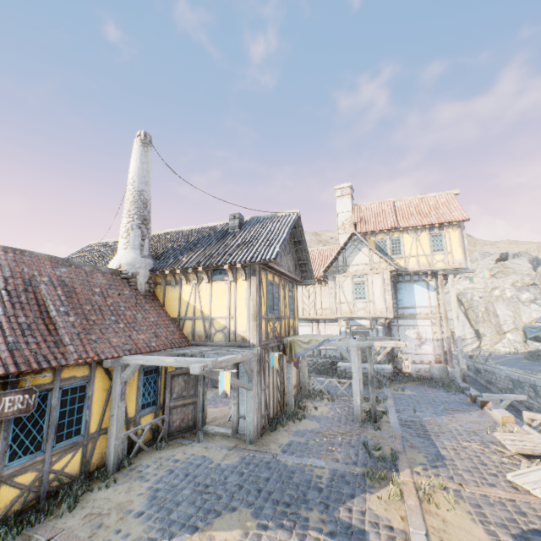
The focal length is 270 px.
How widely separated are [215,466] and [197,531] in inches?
90.5

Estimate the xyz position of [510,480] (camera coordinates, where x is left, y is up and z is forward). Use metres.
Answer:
(-5.79, -5.06, 6.51)

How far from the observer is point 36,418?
5770mm

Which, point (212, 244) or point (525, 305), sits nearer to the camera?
point (212, 244)

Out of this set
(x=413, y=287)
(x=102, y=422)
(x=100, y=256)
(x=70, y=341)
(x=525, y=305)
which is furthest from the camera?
(x=525, y=305)

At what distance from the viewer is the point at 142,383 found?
27.7 feet

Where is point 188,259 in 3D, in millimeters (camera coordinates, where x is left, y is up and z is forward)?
(3242, 454, 10750)

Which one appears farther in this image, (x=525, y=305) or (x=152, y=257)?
(x=525, y=305)

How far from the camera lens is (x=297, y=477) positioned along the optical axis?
266 inches

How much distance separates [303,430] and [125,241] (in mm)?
9806

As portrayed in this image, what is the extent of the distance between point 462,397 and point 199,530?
13.7m

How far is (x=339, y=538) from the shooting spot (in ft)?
15.9

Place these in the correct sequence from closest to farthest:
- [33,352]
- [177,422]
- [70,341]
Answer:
[33,352] < [70,341] < [177,422]

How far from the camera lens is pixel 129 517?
17.8 feet

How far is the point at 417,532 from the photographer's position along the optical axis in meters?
4.90

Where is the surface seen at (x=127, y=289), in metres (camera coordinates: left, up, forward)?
(5.27, -0.70, 9.95)

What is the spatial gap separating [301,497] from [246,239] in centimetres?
836

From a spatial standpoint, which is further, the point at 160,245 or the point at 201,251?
the point at 160,245

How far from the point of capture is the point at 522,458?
7.48m

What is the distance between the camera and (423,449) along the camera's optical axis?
812cm

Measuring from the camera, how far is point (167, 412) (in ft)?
29.3

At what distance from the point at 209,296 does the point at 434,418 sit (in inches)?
393

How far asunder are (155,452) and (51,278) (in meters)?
5.89
